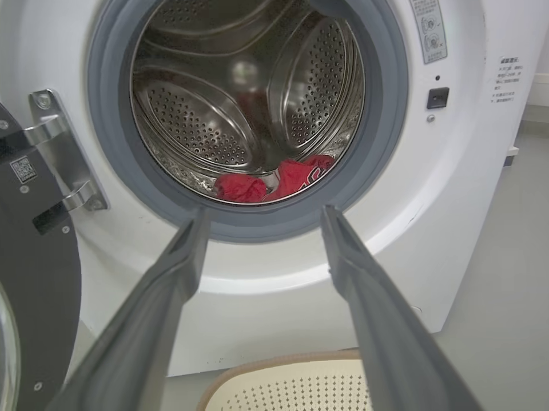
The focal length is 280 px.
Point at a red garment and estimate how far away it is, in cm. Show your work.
Location: (241, 189)
Opposite edges: (214, 186), (266, 190)
Size in the image = √((266 - 214)² + (190 - 186)²) = 52 px
Physical size ≈ 10.3 cm
Distance from the camera = focal length × physical size / size in the image = 280 × 10.3 / 52 = 55.5 cm
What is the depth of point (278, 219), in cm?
40.5
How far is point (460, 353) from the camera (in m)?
0.528
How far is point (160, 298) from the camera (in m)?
0.075
